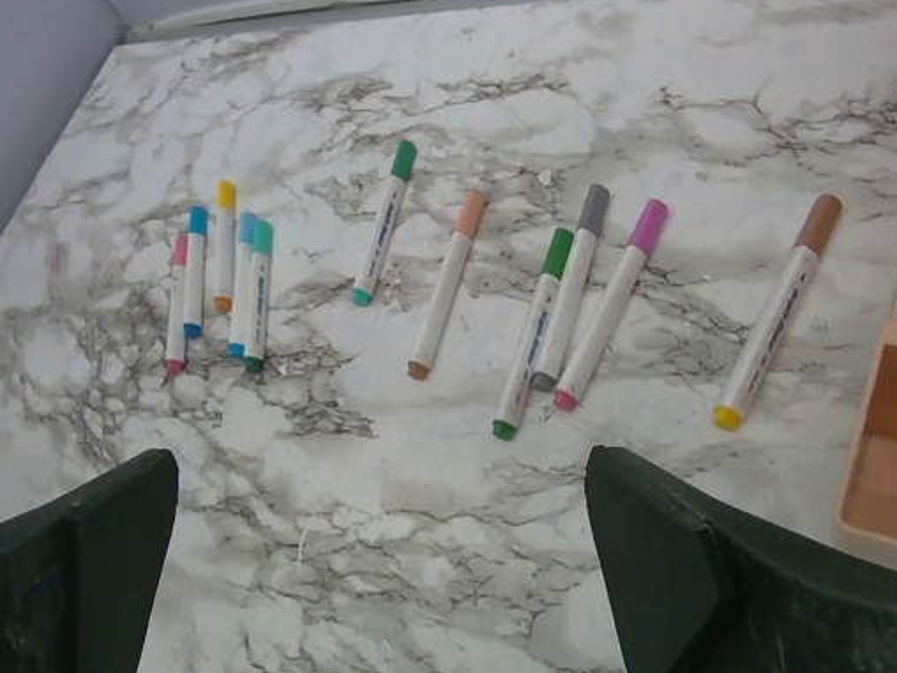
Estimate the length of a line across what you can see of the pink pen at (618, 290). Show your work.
Actual span ≈ 12.3 cm
Endpoints: (560, 409), (662, 203)
Span in the image = √((662 − 560)² + (409 − 203)²) = 230 px
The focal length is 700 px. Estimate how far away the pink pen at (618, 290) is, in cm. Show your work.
Distance = focal length × actual span / span in the image = 700 × 12.3 / 230 = 37.4 cm
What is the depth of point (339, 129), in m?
0.531
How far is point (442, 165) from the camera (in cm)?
46.4
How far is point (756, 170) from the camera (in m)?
0.358
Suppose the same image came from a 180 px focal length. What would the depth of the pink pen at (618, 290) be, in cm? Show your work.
Distance = focal length × actual span / span in the image = 180 × 12.3 / 230 = 9.6 cm
